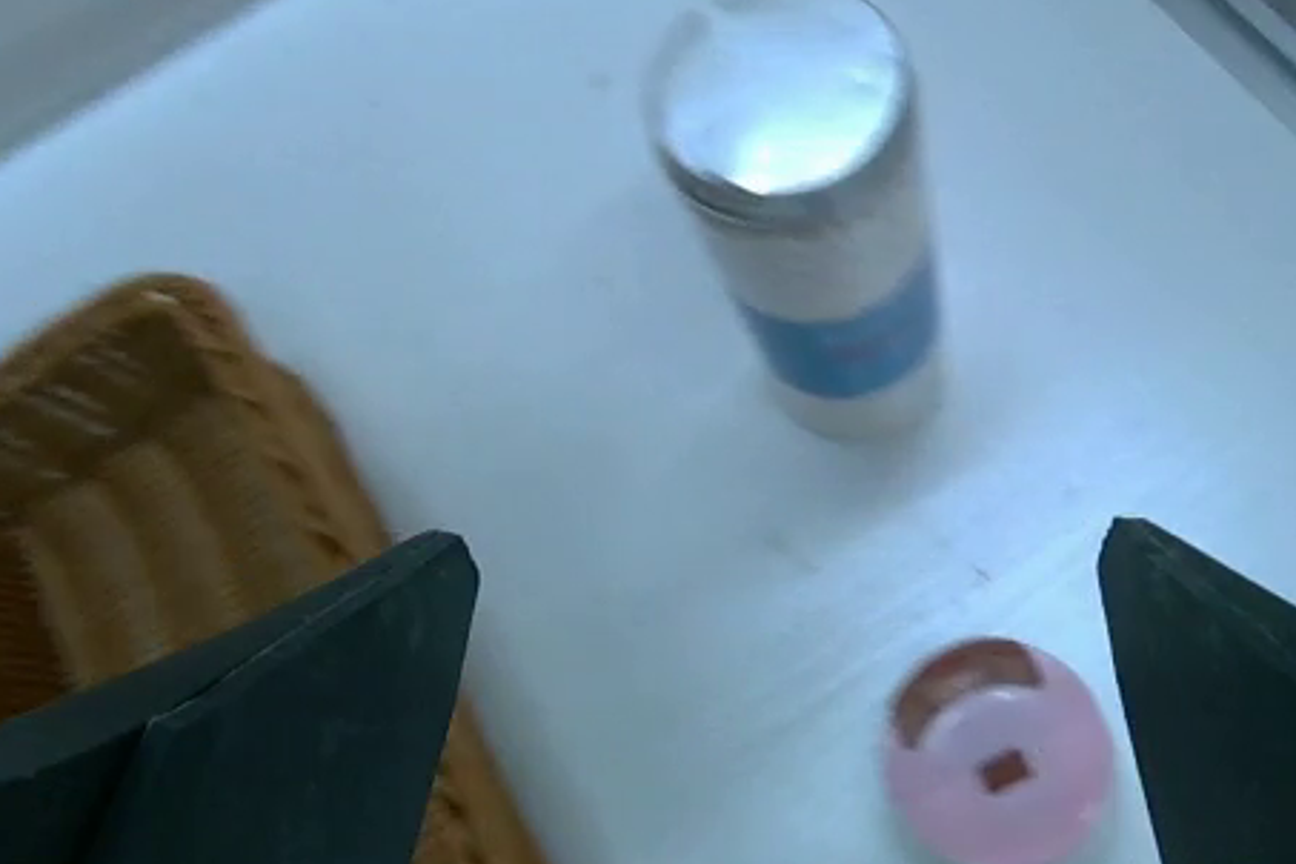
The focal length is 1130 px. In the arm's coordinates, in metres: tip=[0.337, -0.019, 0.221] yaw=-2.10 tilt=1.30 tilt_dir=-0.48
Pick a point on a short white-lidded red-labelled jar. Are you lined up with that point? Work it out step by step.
Short white-lidded red-labelled jar: pixel (997, 728)
Where the gripper would land if lowered vertically: (889, 687)
Offset right in the image: about 0.022 m
Offset up in the image: about -0.009 m
Image right, in the arm's axes = (cos(yaw), sin(yaw)) = (cos(-2.10), sin(-2.10)) = (-0.505, -0.863)
Image up, in the arm's axes = (-sin(yaw), cos(yaw)) = (0.863, -0.505)
Move = offset right * image right + offset up * image up = 0.022 * (-0.505, -0.863) + (-0.009) * (0.863, -0.505) = (-0.019, -0.014) m
Target = tip + move = (0.337, -0.019) + (-0.019, -0.014) = (0.318, -0.033) m
Distance to move = sqrt((-0.019)^2 + (-0.014)^2) = 0.024 m
Lined up (within 0.02 m)? 0.024 >= 0.02, so no
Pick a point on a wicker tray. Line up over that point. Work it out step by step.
Wicker tray: pixel (138, 484)
Where the gripper would land if lowered vertically: (889, 687)
Offset right in the image: about -0.280 m
Offset up in the image: about 0.100 m
Image right, in the arm's axes = (cos(yaw), sin(yaw)) = (cos(-2.10), sin(-2.10)) = (-0.505, -0.863)
Image up, in the arm's axes = (-sin(yaw), cos(yaw)) = (0.863, -0.505)
Move = offset right * image right + offset up * image up = -0.280 * (-0.505, -0.863) + 0.100 * (0.863, -0.505) = (0.228, 0.191) m
Target = tip + move = (0.337, -0.019) + (0.228, 0.191) = (0.565, 0.172) m
Distance to move = sqrt(0.228^2 + 0.191^2) = 0.297 m
Lined up to begin with (within 0.02 m)? 0.297 >= 0.02, so no
